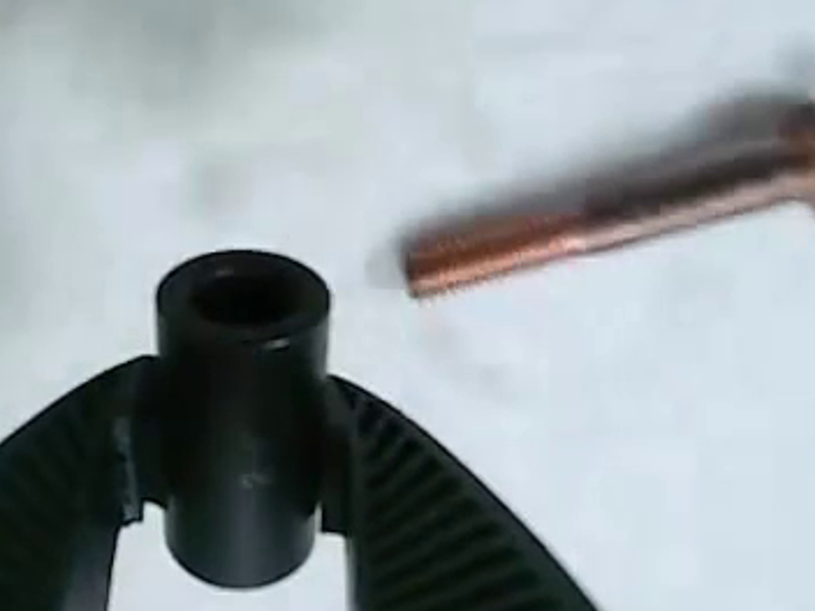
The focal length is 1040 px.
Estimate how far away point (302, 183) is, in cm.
16.9
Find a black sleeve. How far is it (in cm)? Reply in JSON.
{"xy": [246, 443], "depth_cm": 11.6}
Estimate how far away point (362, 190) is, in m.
0.170
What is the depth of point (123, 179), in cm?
16.8
